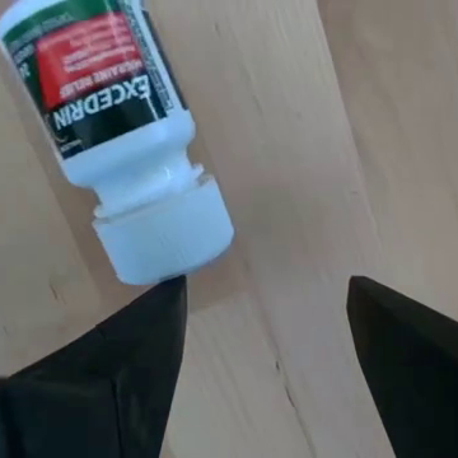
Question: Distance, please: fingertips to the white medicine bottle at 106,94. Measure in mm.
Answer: 63 millimetres

